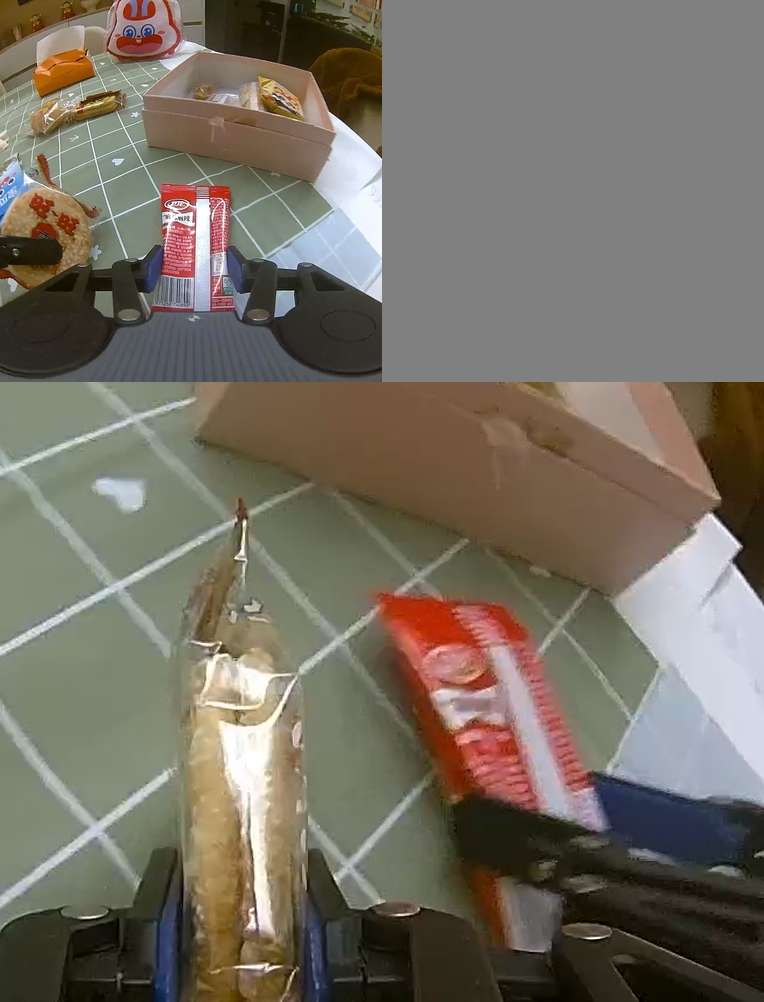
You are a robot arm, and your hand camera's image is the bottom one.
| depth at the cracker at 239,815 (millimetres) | 128 |
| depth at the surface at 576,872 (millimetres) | 177 |
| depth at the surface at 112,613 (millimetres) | 219 |
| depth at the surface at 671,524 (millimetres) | 335 |
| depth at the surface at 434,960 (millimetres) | 95 |
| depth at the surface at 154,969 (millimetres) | 98 |
